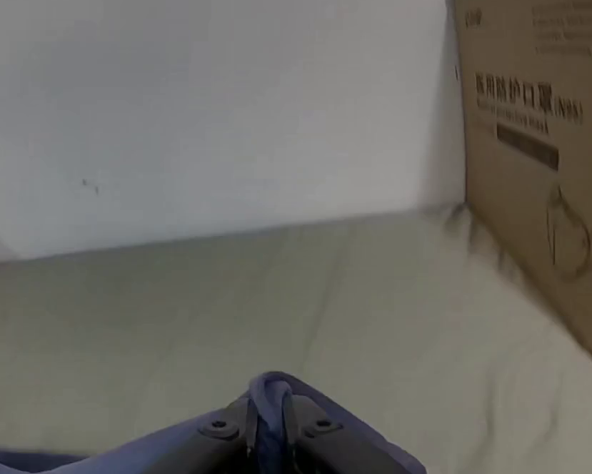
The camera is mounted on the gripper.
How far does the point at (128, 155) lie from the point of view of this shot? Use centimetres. Approximately 92.4 cm
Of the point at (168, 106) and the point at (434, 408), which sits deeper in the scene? The point at (168, 106)
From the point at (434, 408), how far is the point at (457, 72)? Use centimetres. Approximately 73.0 cm
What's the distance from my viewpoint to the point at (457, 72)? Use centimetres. Approximately 82.7 cm
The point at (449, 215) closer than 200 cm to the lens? Yes
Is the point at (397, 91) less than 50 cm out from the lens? No
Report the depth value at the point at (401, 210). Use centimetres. Approximately 96.2 cm
